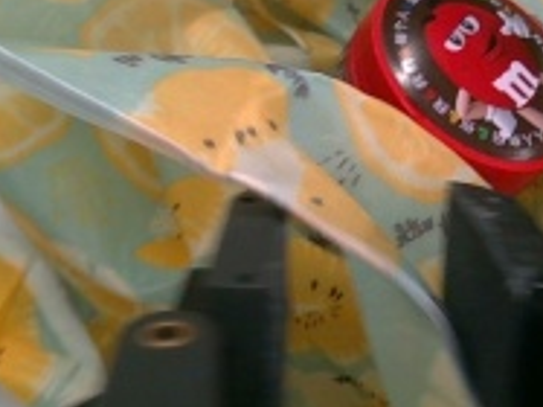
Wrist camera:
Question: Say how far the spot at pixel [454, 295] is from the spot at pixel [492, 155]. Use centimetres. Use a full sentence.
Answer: Measured in 3D, the distance from the spot at pixel [454, 295] to the spot at pixel [492, 155] is 6.8 centimetres.

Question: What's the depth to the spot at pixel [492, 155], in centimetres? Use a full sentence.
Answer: Seen from the camera, the spot at pixel [492, 155] lies at a depth of 15.0 centimetres.

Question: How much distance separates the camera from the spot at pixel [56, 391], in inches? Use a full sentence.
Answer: From the lens, the spot at pixel [56, 391] is about 6.0 inches away.

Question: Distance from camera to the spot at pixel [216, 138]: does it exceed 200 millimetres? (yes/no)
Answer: No.

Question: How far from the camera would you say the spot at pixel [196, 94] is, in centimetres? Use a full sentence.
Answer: Measured from the camera, the spot at pixel [196, 94] is 10.9 centimetres away.

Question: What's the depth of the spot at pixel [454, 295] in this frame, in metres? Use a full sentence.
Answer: The distance between the lens and the spot at pixel [454, 295] is 0.092 metres.

